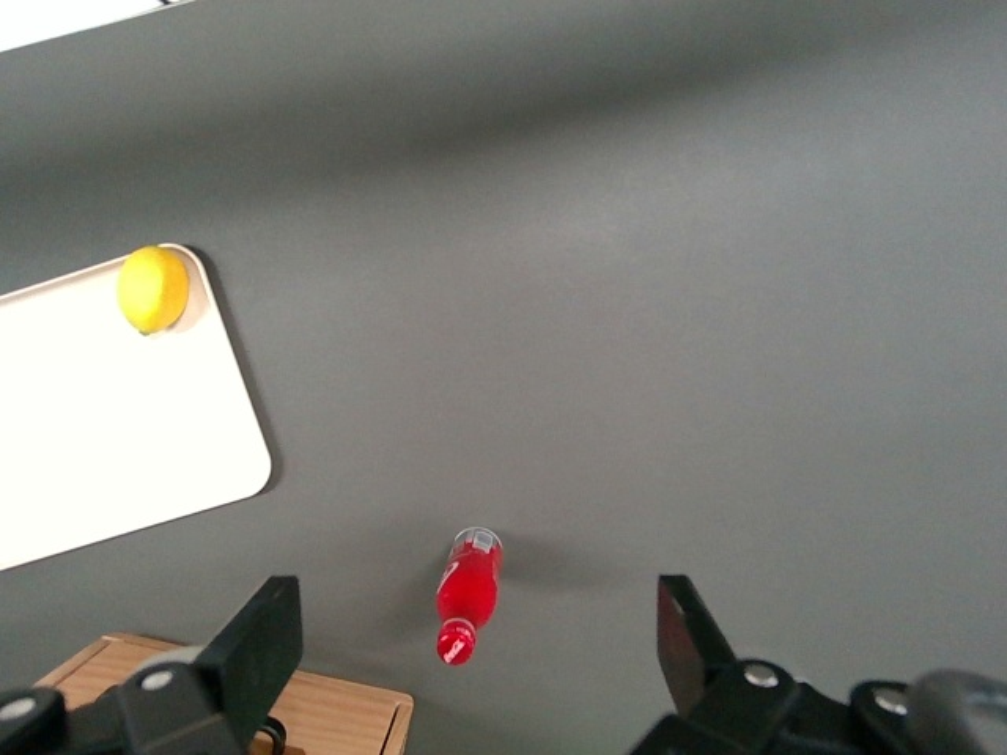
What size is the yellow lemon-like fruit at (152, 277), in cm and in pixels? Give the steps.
True size ≈ 8.2 cm
Opposite edges: (152, 246), (152, 332)
Size in the image = 332 - 246 = 86 px
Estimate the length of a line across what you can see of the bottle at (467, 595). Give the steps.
True size ≈ 5.1 cm
Opposite edges: (437, 590), (494, 601)
Size in the image = sqrt((494 - 437)^2 + (601 - 590)^2) = 58 px
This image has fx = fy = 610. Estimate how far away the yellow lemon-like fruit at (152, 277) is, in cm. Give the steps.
Distance = focal length * true size / size in the image = 610 * 8.2 / 86 = 58.2 cm
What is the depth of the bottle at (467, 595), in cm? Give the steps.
Distance = focal length * true size / size in the image = 610 * 5.1 / 58 = 53.6 cm
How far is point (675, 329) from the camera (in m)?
0.60
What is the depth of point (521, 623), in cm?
63.9
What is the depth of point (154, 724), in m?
0.08
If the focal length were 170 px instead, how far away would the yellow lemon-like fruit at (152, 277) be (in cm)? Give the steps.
Distance = focal length * true size / size in the image = 170 * 8.2 / 86 = 16.2 cm
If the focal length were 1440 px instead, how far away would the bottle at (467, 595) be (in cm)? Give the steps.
Distance = focal length * true size / size in the image = 1440 * 5.1 / 58 = 126.6 cm
